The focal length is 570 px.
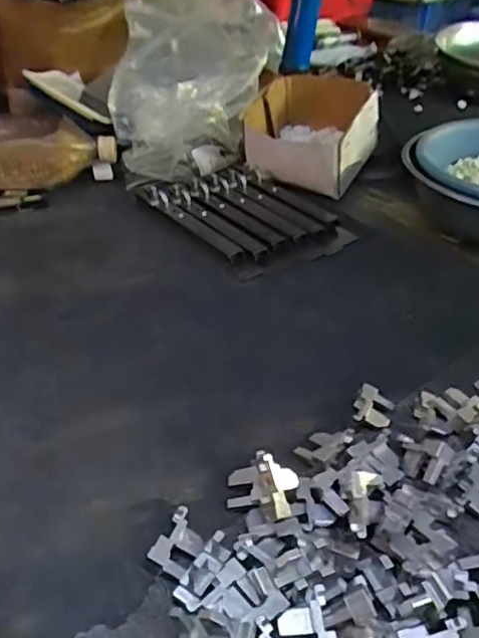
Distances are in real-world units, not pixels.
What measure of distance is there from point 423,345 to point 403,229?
0.205 metres

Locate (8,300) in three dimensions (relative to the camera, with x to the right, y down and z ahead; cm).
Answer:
(-20.5, -1.6, 50.8)

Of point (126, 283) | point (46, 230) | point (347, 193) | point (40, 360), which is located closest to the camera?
point (40, 360)

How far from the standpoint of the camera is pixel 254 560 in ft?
1.027

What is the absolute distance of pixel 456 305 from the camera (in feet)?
1.693

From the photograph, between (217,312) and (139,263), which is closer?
(217,312)

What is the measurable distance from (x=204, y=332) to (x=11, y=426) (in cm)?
16.0

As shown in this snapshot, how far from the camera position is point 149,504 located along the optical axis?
0.349 metres

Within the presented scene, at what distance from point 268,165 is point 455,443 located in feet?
1.333

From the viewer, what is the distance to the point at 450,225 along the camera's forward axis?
627 millimetres

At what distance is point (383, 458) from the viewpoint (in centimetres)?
37.0

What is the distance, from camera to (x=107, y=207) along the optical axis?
2.126 ft

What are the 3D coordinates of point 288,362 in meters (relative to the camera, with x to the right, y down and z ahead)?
(0.037, 0.033, 0.435)

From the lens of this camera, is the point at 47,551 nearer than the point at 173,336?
Yes

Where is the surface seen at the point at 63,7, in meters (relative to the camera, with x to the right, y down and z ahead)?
(-0.209, -0.371, 0.690)

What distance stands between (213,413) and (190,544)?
0.100 metres

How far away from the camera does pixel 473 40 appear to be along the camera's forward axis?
36.98 inches

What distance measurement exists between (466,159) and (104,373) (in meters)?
0.505

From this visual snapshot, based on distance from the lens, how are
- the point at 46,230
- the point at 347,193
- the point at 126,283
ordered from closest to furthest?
1. the point at 126,283
2. the point at 46,230
3. the point at 347,193

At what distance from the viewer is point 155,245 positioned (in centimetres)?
58.1

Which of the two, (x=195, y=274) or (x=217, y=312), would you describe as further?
(x=195, y=274)

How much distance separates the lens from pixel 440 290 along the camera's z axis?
1.744ft

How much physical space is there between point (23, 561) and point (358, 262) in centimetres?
38.8
